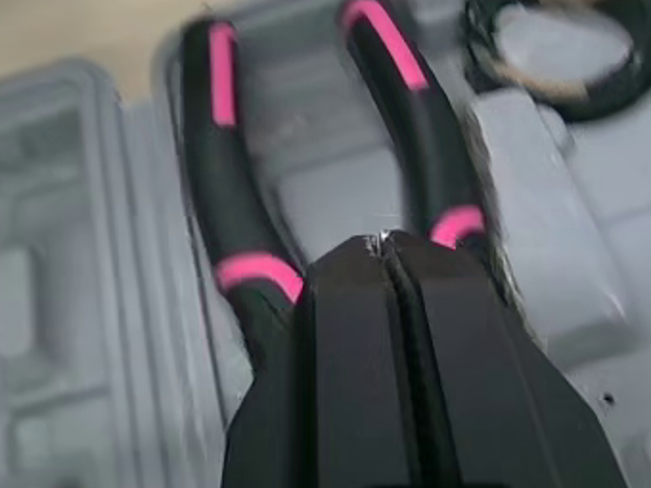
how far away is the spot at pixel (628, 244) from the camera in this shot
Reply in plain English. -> From the lens, the spot at pixel (628, 244) is about 15.3cm away.
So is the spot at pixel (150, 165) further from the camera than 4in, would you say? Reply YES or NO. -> YES
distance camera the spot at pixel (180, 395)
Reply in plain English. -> Relative to the camera, the spot at pixel (180, 395) sits at a depth of 14.4cm.
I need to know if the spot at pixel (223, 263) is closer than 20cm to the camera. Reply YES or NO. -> YES
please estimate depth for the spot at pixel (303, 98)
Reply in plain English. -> In camera coordinates, the spot at pixel (303, 98) has a depth of 18.8cm.
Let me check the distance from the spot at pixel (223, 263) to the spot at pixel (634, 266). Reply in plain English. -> The distance separating the spot at pixel (223, 263) and the spot at pixel (634, 266) is roughly 8.1cm.
